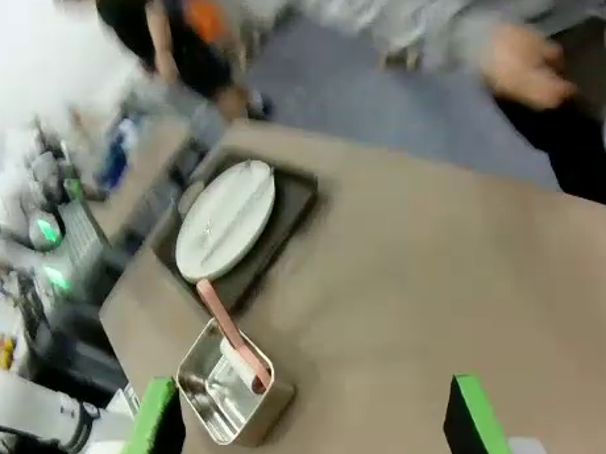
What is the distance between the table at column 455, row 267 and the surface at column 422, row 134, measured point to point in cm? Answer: About 163.3 centimeters apart.
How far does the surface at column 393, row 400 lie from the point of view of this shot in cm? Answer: Depth: 49.5 centimeters.
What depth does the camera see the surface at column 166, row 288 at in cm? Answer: It's about 93.9 centimeters away.
